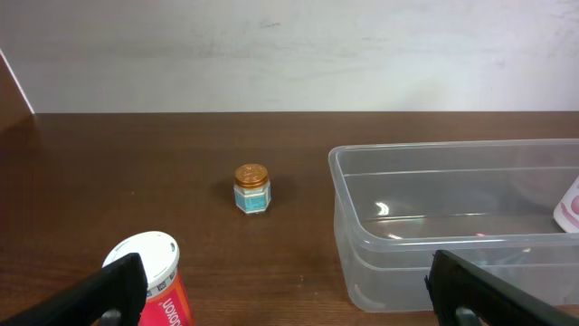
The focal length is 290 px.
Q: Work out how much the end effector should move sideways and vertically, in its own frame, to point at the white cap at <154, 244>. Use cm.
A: Aligning the claw with the white cap at <154, 244> in the gripper's own frame takes 7.5 cm left and 3.9 cm down.
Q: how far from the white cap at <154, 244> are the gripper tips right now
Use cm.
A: Approximately 10.1 cm.
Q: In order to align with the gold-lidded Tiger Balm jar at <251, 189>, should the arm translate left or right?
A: The answer is left.
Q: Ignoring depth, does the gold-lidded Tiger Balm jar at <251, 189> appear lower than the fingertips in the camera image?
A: No.
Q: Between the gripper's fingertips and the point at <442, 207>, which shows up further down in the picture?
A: In the picture, the gripper's fingertips appear further down.
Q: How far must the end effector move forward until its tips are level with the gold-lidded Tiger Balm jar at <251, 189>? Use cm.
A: 22.1 cm.
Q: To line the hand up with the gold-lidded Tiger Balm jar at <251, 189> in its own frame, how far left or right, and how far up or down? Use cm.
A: It's 4.4 cm left and 10.4 cm down in the gripper's frame.
